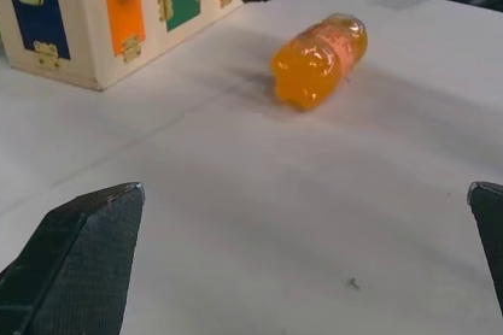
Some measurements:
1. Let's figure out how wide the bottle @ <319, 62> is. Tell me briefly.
The real width of the bottle @ <319, 62> is roughly 5.0 centimeters.
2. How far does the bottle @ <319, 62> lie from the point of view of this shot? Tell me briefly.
The depth of the bottle @ <319, 62> is 35.7 centimeters.
